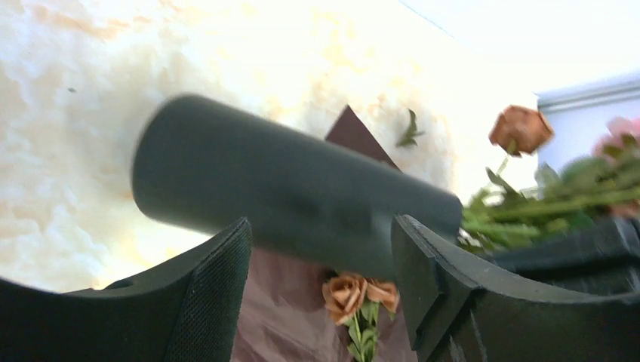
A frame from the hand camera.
Of the point at (133, 144) and the point at (114, 286), which lies nearer to the camera?
I'd say the point at (114, 286).

The point at (268, 130) is it farther from camera than the point at (288, 313)? (Y/N)
N

How far into the scene is the point at (22, 167), counting from the camera (cm)?
The point at (22, 167) sits about 22.1 cm away.

Check which of the point at (156, 186) and the point at (68, 87) is farther from the camera.
The point at (68, 87) is further.

Let me check the distance from the point at (156, 186) to the point at (22, 167). Report lengths in cm.
Roughly 10.6 cm.

